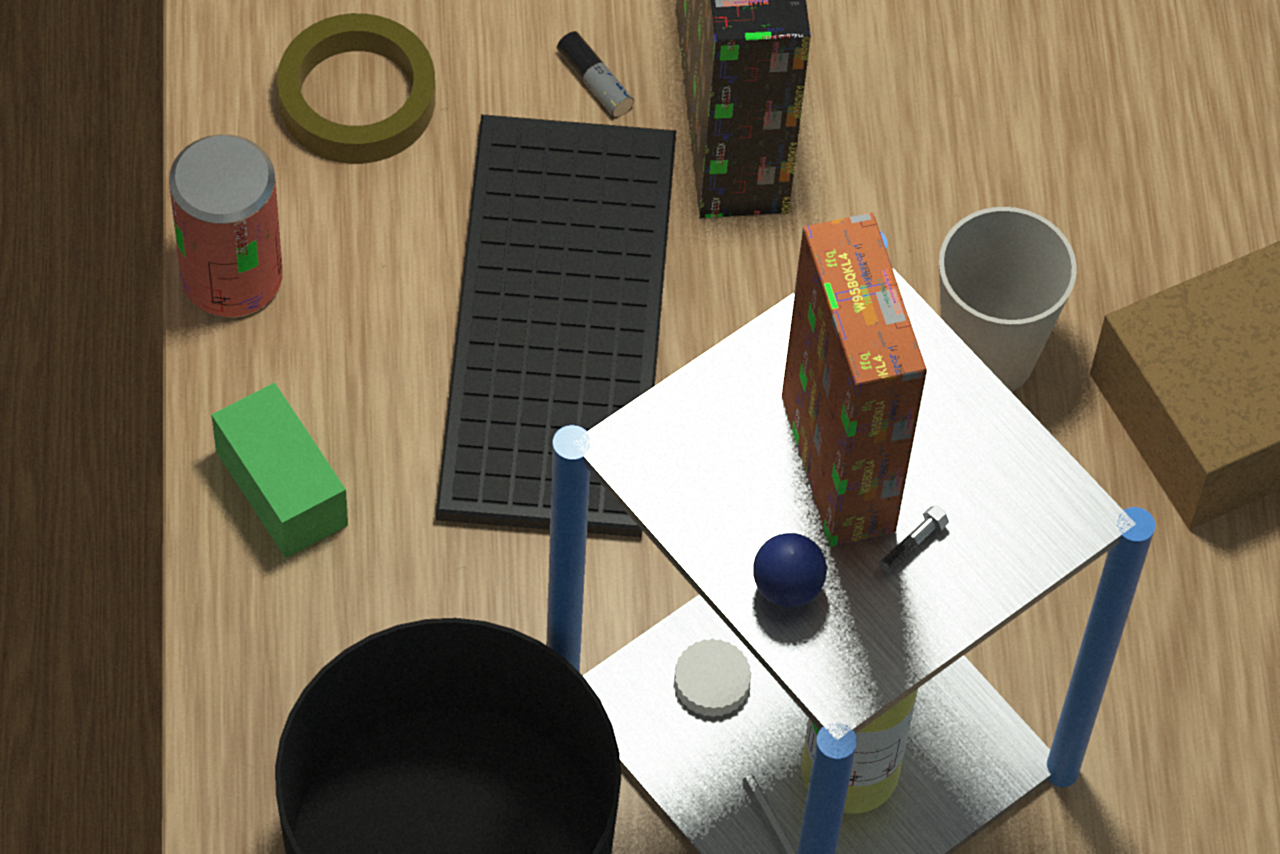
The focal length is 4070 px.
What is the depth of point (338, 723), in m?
2.442
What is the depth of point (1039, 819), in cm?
247.0
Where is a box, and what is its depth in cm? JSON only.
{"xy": [743, 100], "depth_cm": 255.6}
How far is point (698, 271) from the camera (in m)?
2.654
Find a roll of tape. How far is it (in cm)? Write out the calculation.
Pixel: (351, 39)
Opposite edges: (278, 88), (434, 88)
Size in the image = 434 - 278 = 156 px
Actual size ~ 10.3 cm
Distance from the camera = focal length * actual size / size in the image = 4070 * 10.3 / 156 = 268.7 cm
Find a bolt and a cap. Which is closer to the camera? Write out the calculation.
Bolt: pixel (916, 536), depth ~ 218.7 cm
Cap: pixel (712, 677), depth ~ 248.5 cm
Depths: 218.7 < 248.5
Answer: bolt
